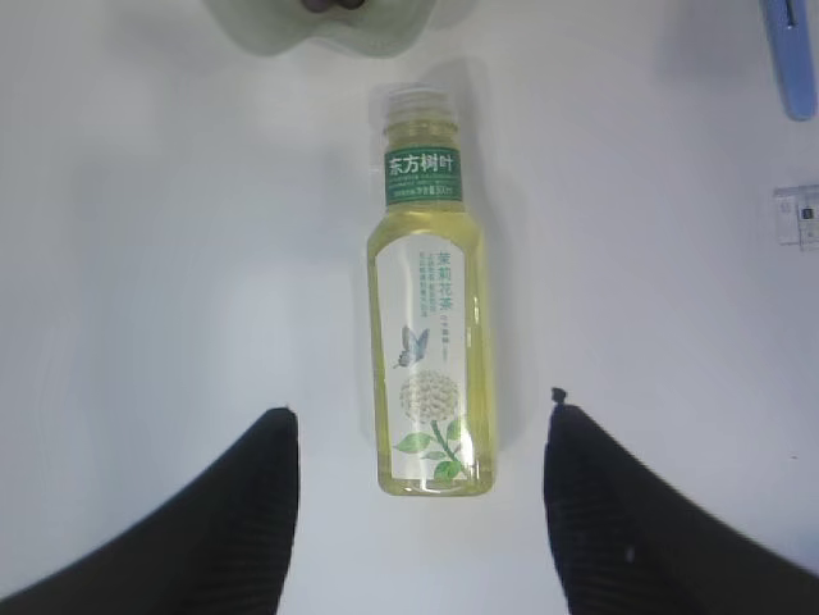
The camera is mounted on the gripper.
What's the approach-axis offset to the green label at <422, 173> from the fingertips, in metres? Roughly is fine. 0.22
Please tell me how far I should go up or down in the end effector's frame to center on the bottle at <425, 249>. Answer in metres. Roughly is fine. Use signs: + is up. -0.02
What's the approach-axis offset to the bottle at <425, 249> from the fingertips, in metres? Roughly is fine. 0.19
